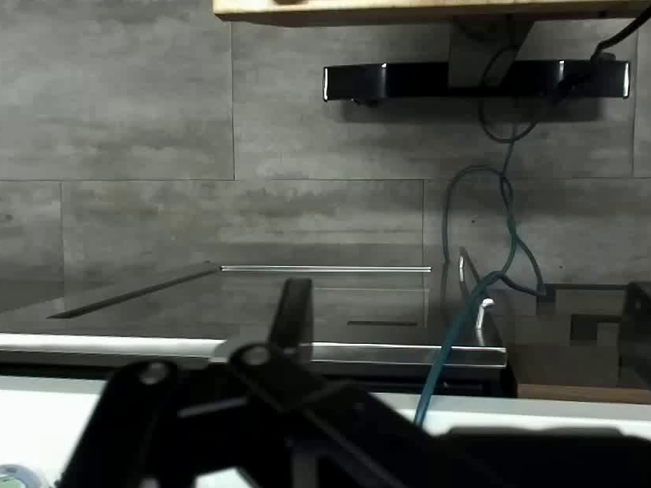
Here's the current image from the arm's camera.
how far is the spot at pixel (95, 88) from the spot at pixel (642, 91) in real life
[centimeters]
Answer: 111.1 cm
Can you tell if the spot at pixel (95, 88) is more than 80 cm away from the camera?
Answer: yes
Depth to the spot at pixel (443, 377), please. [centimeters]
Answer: 54.9 cm
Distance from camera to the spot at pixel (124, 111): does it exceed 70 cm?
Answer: yes
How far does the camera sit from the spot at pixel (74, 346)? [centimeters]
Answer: 58.2 cm
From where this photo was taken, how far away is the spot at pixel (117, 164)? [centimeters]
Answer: 128.6 cm
